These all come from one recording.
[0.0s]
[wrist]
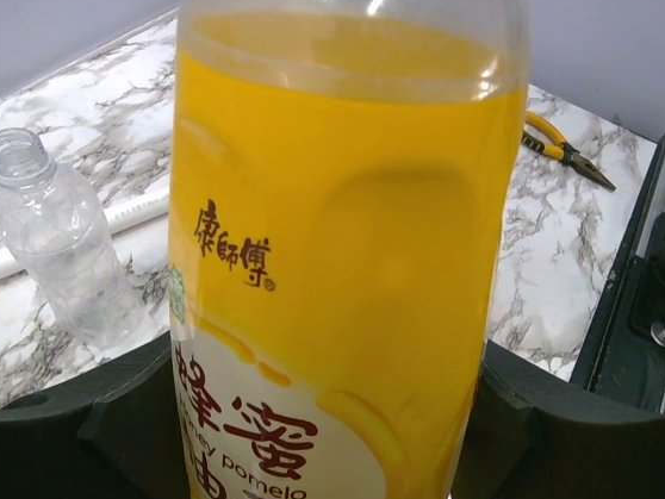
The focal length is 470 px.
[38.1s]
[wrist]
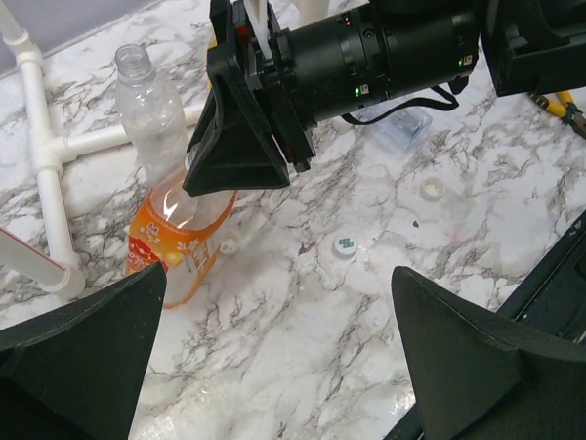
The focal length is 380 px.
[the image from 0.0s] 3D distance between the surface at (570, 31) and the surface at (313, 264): 789 millimetres
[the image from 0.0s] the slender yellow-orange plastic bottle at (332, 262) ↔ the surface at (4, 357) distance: 446 millimetres
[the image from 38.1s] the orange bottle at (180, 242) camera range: 304 millimetres
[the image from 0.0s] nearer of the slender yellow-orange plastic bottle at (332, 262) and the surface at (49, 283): The slender yellow-orange plastic bottle at (332, 262)
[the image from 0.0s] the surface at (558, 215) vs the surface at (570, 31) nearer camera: The surface at (558, 215)
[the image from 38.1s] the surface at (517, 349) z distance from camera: 68 millimetres
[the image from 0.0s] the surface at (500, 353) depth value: 99 millimetres
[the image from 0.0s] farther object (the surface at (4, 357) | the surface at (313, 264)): The surface at (4, 357)
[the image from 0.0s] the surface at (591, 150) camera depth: 643 millimetres
